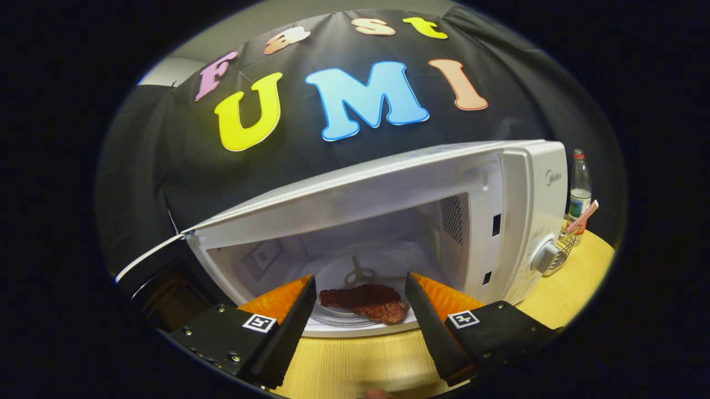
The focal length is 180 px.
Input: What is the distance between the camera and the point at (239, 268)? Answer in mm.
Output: 189
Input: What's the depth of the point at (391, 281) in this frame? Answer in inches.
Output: 9.8
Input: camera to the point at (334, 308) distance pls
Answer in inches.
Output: 8.6
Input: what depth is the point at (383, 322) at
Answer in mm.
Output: 179
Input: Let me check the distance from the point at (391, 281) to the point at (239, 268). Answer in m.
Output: 0.219
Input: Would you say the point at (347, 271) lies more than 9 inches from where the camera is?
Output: yes
